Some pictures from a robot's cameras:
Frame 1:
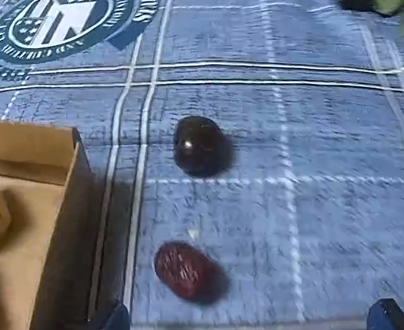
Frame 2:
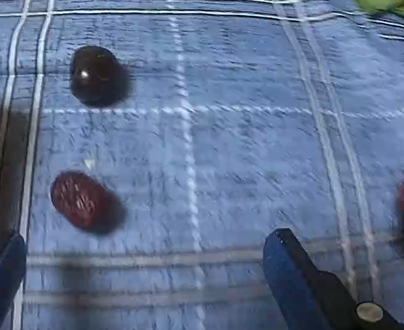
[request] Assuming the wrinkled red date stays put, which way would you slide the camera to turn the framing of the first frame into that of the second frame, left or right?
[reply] right
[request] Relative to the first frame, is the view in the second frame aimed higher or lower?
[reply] lower
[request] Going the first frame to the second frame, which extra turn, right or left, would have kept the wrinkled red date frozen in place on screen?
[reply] left
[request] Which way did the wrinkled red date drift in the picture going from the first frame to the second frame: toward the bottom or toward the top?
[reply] toward the top
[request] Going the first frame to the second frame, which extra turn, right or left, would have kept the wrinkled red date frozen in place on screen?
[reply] left
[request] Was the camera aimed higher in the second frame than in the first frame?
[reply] no
